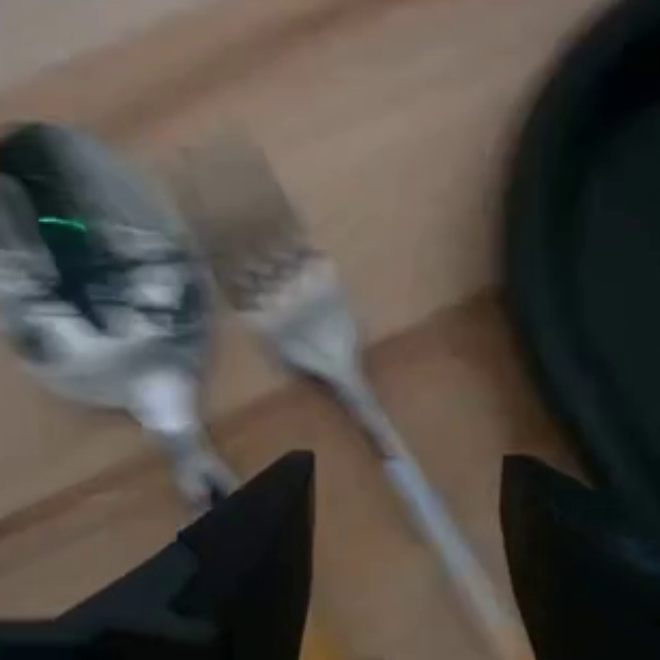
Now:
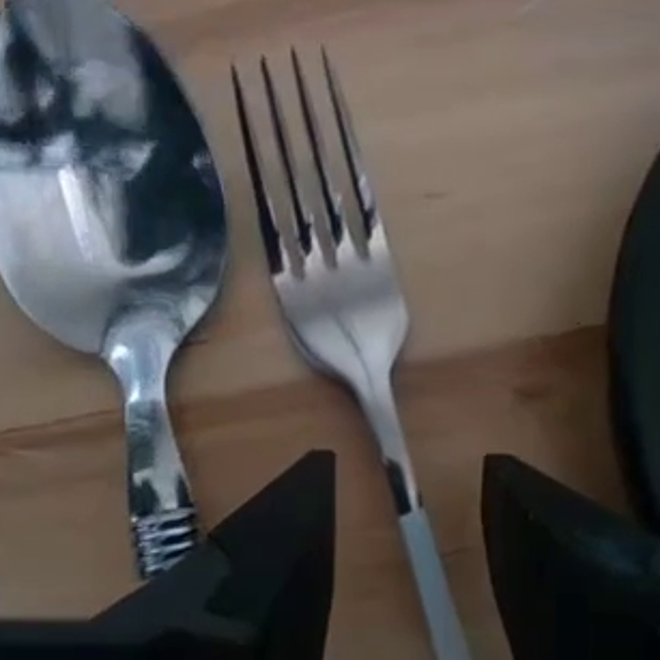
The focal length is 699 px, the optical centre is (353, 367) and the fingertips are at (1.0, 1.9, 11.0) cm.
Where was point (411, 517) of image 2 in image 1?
[401, 463]
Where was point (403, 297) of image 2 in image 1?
[346, 308]
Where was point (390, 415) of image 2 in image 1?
[362, 393]
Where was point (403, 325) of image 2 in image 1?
[352, 329]
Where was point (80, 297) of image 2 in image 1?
[100, 368]
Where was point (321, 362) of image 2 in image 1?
[300, 367]
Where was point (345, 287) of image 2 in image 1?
[299, 311]
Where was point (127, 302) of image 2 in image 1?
[147, 363]
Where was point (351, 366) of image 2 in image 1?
[323, 365]
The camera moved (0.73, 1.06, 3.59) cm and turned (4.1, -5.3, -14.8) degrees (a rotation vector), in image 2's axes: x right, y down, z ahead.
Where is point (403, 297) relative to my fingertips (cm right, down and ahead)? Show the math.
Same point in image 1: (346, 308)
Lens distortion: small
Corrected for the turn = (346, 308) rotated by (-4.1, 5.3, 14.8) degrees = (419, 366)
Disparity in y = 366 - 297 = 69 px
Pixels from centre = 366 - 367 = -1 px
Depth = (focal length × move down - pixels from centre × move ahead) / disparity = (699 × 1.06 - (-1) × 3.59) / 69 = (740.94 - (-3.59)) / 69 = 744.53 / 69 = 10.8 cm
Right of the camera = (x - centre x) × depth / focal length = (403 - 353) × 10.8 / 699 = 0.8 cm
Down from the camera = (y - centre y) × depth / focal length = (297 - 367) × 10.8 / 699 = -1.1 cm
Offset = (right, down, depth) - fingertips = (0.8, -1.1, 10.8) - (1.0, 1.9, 11.0) = (-0.2, -3.0, -0.2) cm
Is that point where the fingertips would close? no
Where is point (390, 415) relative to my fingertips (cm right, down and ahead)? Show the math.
Same point in image 1: (362, 393)
Lens distortion: small
Corrected for the turn = (362, 393) rotated by (-4.1, 5.3, 14.8) degrees = (413, 453)
Disparity in y = 453 - 415 = 38 px
Pixels from centre = 453 - 367 = 86 px
Depth = (focal length × move down - pixels from centre × move ahead) / disparity = (699 × 1.06 - 86 × 3.59) / 38 = (740.94 - 308.74) / 38 = 432.2 / 38 = 11.4 cm
Right of the camera = (x - centre x) × depth / focal length = (390 - 353) × 11.4 / 699 = 0.6 cm
Down from the camera = (y - centre y) × depth / focal length = (415 - 367) × 11.4 / 699 = 0.8 cm
Offset = (right, down, depth) - fingertips = (0.6, 0.8, 11.4) - (1.0, 1.9, 11.0) = (-0.4, -1.1, 0.4) cm
Is that point where the fingertips would close? maybe
